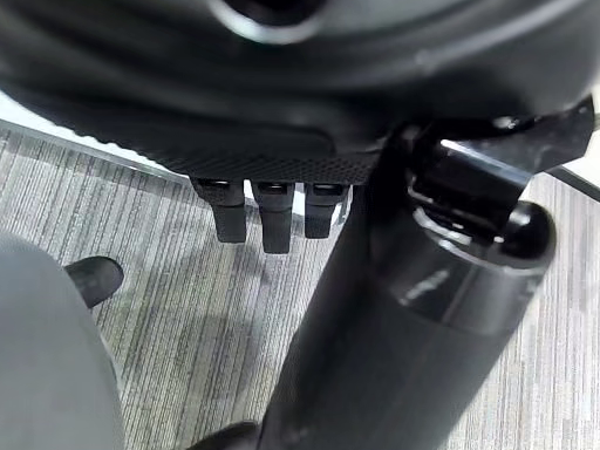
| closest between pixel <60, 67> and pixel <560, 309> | pixel <60, 67> |
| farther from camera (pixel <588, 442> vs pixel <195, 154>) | pixel <588, 442> |
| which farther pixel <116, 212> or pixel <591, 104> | pixel <116, 212> |
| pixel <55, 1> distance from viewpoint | 0.048 m |
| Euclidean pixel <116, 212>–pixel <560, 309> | 1.163 m |
